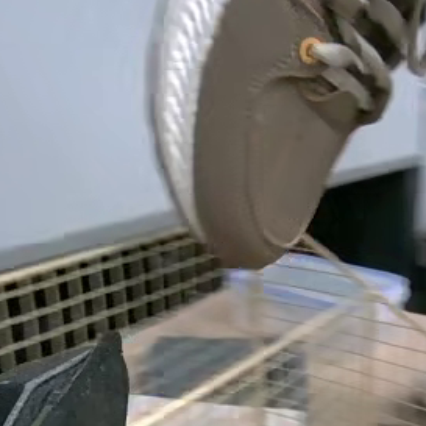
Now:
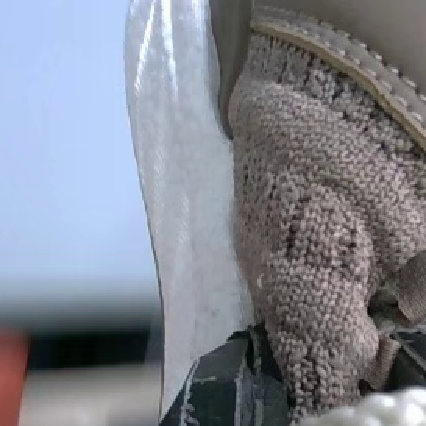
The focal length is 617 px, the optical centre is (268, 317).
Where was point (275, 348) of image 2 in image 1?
moved
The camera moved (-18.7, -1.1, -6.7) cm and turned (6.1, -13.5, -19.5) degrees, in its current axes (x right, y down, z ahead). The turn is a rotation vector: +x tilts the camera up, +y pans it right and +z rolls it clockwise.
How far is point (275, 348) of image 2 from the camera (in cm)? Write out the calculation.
Same point in image 1: it moved, so can't triangulate
Depth ≈ 7.9 cm
